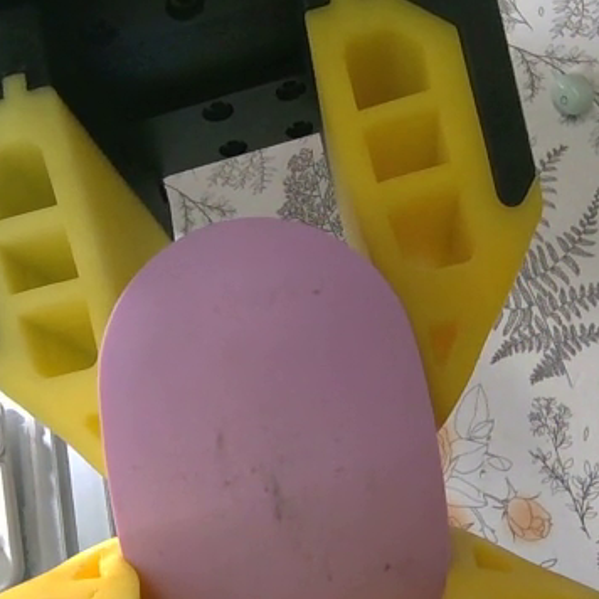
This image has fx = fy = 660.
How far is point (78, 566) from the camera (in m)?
0.081
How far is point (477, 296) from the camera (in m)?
0.090
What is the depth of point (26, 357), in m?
0.095
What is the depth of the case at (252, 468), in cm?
7.8
